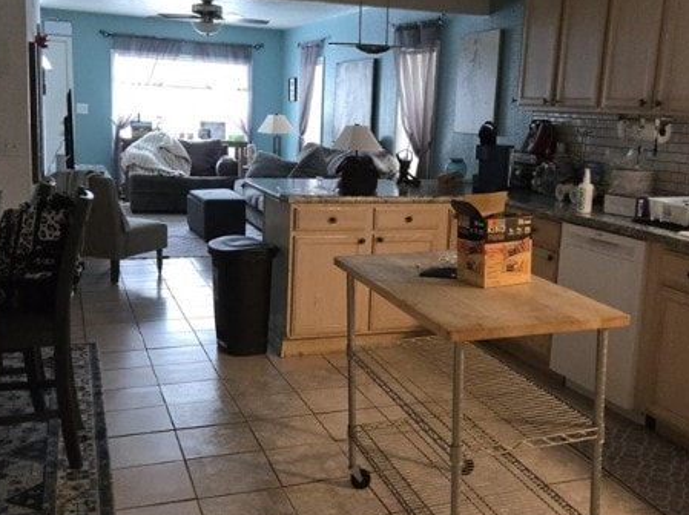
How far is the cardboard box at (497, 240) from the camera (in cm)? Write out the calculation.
Edges: (492, 193), (492, 288)
Actual span ≈ 28.1 cm
Span in pixels = 288 - 193 = 95 px
Focal length ≈ 740 px
Depth = focal length × actual span / span in pixels = 740 × 28.1 / 95 = 218.9 cm
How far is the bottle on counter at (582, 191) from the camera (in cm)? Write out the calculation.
Edges: (587, 167), (582, 215)
Actual span ≈ 24.4 cm
Span in pixels = √((587 - 582)² + (215 - 167)²) = 48 px
Depth = focal length × actual span / span in pixels = 740 × 24.4 / 48 = 376.2 cm
